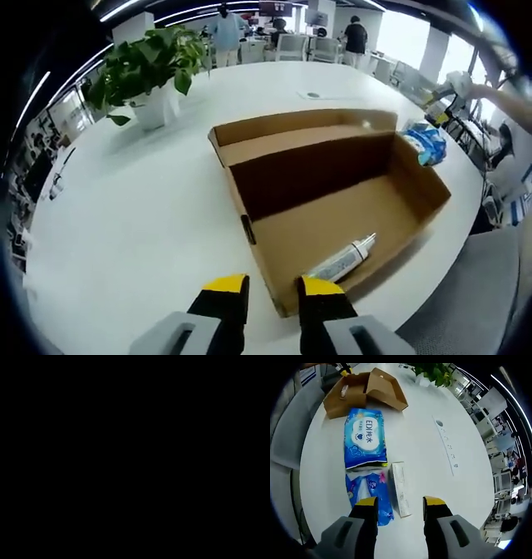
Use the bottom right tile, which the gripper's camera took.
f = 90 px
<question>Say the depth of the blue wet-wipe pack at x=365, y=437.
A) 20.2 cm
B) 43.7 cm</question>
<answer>A) 20.2 cm</answer>
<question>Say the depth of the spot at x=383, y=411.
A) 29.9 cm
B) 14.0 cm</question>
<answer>A) 29.9 cm</answer>
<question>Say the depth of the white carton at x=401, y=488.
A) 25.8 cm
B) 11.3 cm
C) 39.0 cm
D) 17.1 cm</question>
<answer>D) 17.1 cm</answer>
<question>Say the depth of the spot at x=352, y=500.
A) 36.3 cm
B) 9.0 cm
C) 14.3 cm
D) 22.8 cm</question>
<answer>C) 14.3 cm</answer>
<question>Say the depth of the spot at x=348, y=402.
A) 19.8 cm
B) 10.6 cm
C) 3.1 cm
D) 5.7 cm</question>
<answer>A) 19.8 cm</answer>
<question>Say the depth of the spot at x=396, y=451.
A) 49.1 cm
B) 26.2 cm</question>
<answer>B) 26.2 cm</answer>
